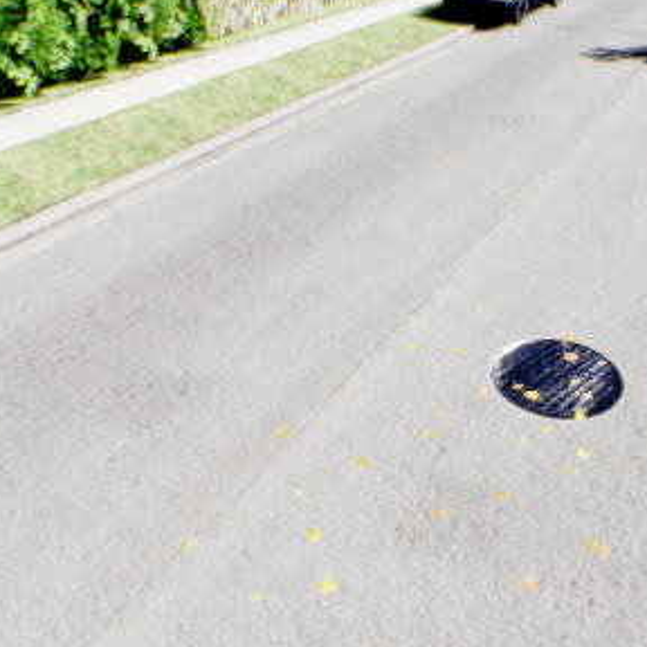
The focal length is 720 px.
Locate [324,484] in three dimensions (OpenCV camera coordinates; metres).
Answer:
(0.04, 1.14, 5.13)

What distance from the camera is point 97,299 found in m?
7.45

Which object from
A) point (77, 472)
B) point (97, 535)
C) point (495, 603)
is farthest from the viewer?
point (77, 472)

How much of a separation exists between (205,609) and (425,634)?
4.27 feet

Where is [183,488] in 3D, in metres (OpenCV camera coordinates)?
(-0.92, 1.15, 5.23)

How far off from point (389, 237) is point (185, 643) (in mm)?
5155

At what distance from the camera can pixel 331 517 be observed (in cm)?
487

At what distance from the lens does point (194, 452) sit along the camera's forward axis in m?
5.52

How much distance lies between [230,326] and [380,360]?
1.48m

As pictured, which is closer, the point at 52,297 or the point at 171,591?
the point at 171,591

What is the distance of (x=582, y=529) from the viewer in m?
4.56

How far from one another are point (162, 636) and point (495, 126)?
9.36 m

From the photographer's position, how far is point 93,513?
5121 mm

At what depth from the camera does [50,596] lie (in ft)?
15.1

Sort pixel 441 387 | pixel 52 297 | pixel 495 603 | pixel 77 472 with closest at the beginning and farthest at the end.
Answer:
pixel 495 603
pixel 77 472
pixel 441 387
pixel 52 297

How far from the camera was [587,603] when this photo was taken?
4092 mm

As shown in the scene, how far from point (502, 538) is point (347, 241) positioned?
4413 millimetres

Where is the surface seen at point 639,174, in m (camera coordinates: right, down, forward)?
(4.47, -2.12, 9.56)

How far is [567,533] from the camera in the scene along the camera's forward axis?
179 inches

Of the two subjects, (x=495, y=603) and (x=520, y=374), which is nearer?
(x=495, y=603)

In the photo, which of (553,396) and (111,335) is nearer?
(553,396)

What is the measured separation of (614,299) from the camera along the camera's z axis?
6882mm

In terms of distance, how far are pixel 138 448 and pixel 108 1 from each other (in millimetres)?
10514
